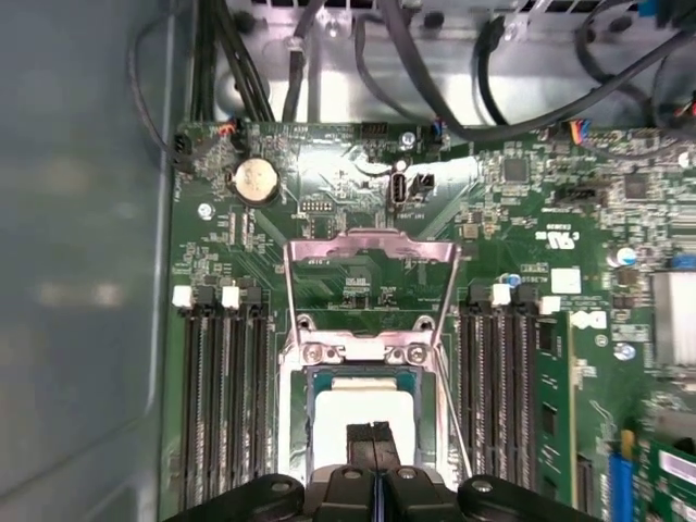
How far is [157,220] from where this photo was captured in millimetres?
193

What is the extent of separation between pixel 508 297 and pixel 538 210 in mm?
51

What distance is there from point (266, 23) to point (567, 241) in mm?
189

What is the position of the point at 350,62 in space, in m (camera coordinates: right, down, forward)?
(0.003, -0.106, 0.224)

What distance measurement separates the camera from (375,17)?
0.729ft

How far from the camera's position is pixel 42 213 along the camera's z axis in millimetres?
119

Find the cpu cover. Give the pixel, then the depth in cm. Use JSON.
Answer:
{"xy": [369, 249], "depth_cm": 20.1}

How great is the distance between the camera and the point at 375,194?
204 millimetres

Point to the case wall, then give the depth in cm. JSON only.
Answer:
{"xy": [77, 272], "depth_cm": 13.6}

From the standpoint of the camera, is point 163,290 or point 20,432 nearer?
point 20,432

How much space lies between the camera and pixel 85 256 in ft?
0.458

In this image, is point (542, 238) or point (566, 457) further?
point (542, 238)

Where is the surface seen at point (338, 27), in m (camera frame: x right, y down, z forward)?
(-0.004, -0.124, 0.224)

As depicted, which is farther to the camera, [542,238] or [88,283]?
[542,238]

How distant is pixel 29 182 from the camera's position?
11.5 cm

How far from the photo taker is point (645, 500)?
0.175 metres

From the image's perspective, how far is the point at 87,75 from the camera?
0.460 feet

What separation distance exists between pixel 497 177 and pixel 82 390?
0.623 ft

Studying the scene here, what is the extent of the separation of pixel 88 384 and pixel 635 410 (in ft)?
0.742
